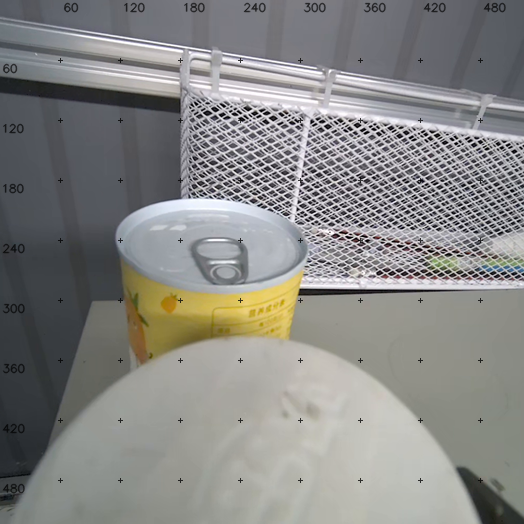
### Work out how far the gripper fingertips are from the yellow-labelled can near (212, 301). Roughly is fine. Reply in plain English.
The distance from the fingertips to the yellow-labelled can near (212, 301) is 2 inches.

